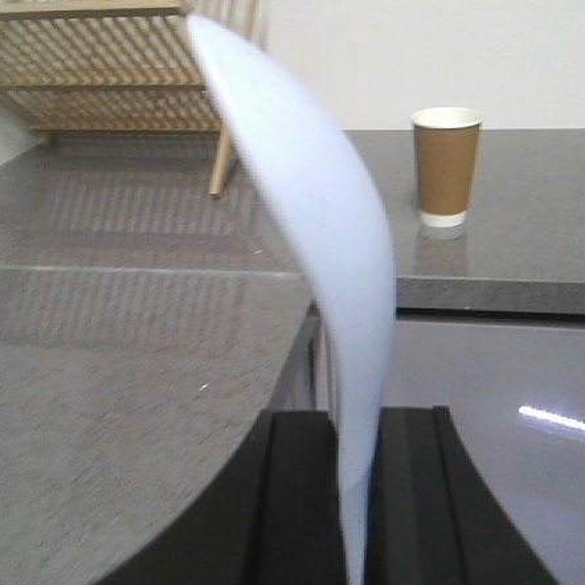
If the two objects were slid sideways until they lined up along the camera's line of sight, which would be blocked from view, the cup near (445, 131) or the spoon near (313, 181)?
The cup

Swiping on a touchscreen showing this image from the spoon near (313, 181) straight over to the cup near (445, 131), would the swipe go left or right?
Right

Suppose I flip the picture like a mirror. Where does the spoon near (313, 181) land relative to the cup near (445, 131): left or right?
Right

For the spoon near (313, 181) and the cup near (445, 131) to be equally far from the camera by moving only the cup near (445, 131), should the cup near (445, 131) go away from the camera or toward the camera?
Toward the camera

